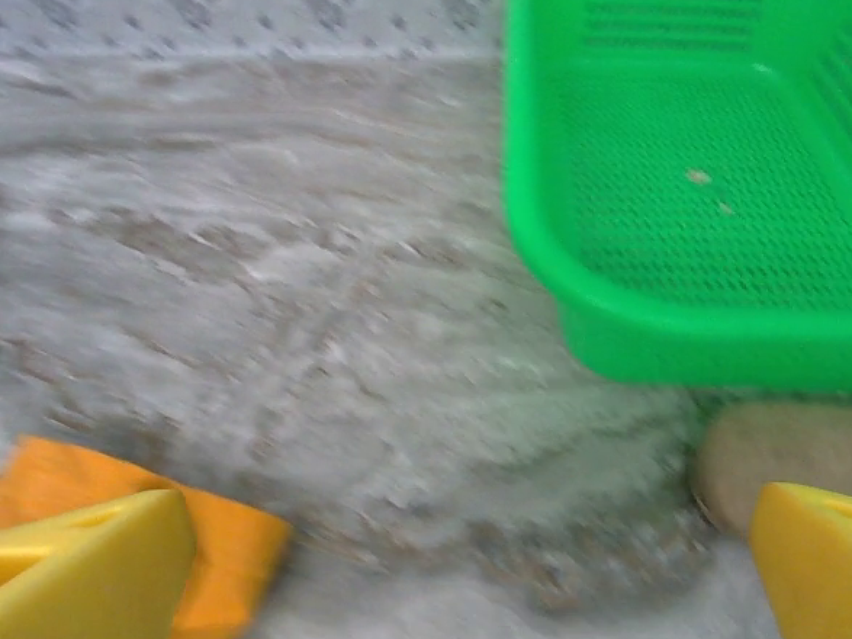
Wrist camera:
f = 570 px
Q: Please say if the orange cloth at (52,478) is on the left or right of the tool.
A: left
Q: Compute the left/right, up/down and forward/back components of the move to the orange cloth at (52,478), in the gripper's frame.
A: 159 mm left, then 81 mm down, then 97 mm forward
